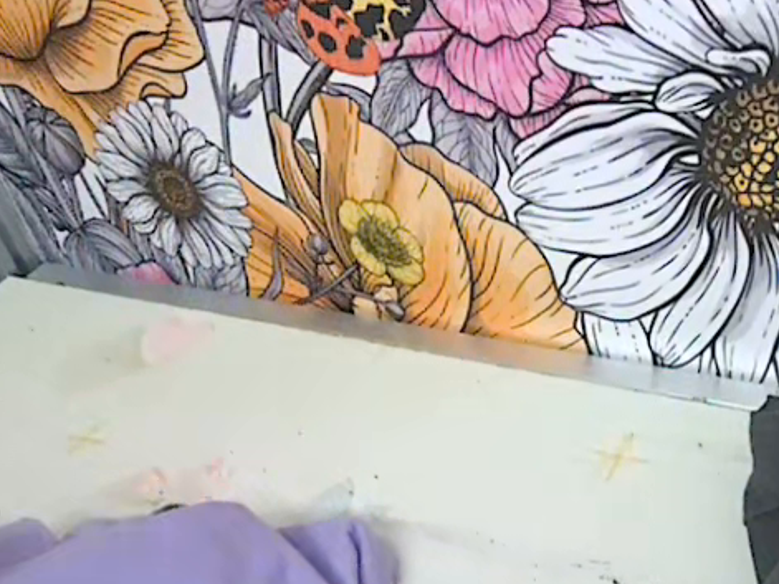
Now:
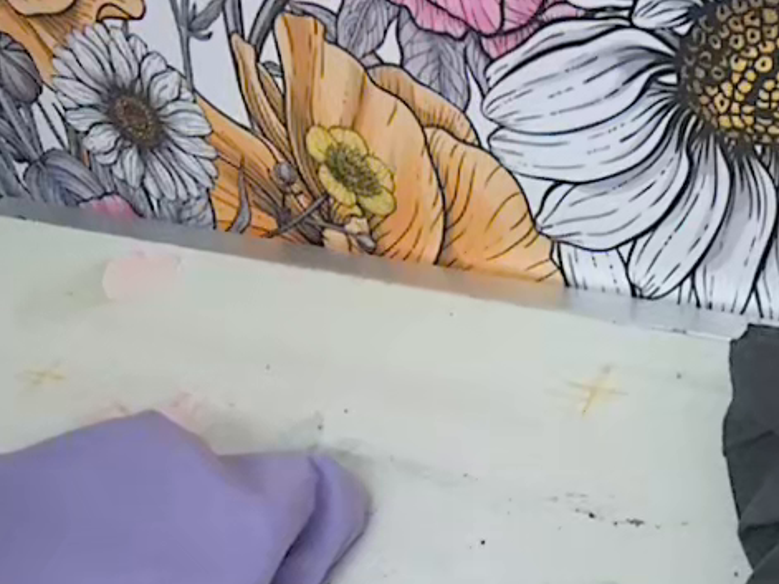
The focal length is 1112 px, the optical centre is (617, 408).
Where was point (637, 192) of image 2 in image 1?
[659, 265]
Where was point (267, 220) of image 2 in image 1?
[299, 288]
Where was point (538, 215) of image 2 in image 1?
[563, 286]
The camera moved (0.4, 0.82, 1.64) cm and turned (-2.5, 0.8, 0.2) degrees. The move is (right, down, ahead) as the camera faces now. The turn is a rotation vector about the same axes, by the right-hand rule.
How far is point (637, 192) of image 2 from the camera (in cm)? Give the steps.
Same point in image 1: (659, 265)
Lens distortion: small, but non-square pixels can throw off triangulation
Estimated depth ~ 60.3 cm
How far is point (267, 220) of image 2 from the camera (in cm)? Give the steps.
Same point in image 1: (299, 288)
Lens distortion: small, but non-square pixels can throw off triangulation
Estimated depth ~ 74.6 cm
